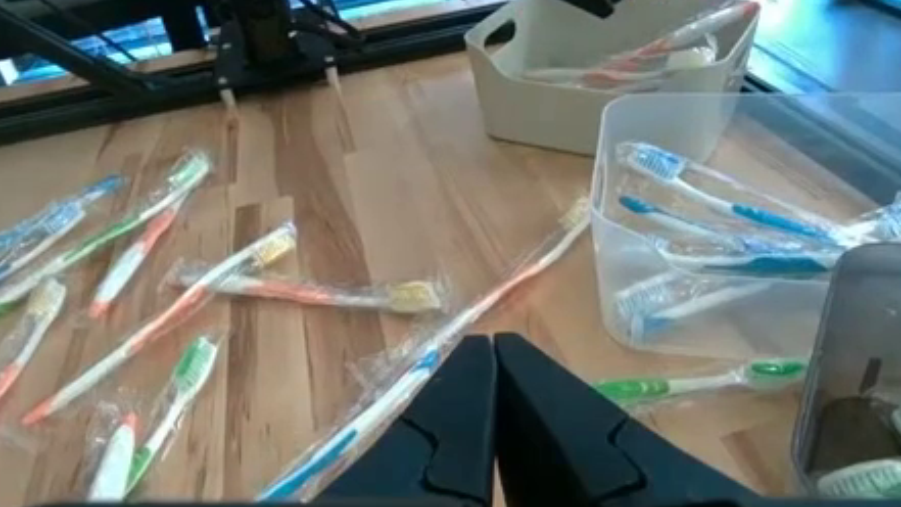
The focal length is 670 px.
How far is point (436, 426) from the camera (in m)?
0.072
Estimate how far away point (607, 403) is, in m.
0.079
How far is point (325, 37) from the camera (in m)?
0.695
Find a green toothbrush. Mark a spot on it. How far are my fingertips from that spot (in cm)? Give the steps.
Where the fingertips would meet: at (502, 357), depth ≈ 10.9 cm
Green toothbrush: at (195, 364), depth ≈ 36.1 cm
Ahead = object depth - fingertip depth = 36.1 - 10.9 = 25.2 cm
Right of the fingertips ≈ -14.3 cm
Down from the fingertips ≈ 4.7 cm
Straight-line distance = √(ahead² + right² + down²) = √(25.2² + (-14.3)² + 4.7²) = 29.4 cm
